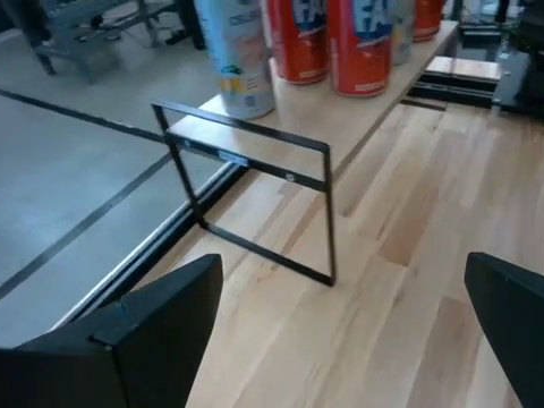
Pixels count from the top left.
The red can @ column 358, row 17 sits 30 cm from the gripper's fingertips.
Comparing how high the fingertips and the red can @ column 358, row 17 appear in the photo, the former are lower.
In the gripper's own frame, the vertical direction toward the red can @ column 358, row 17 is up.
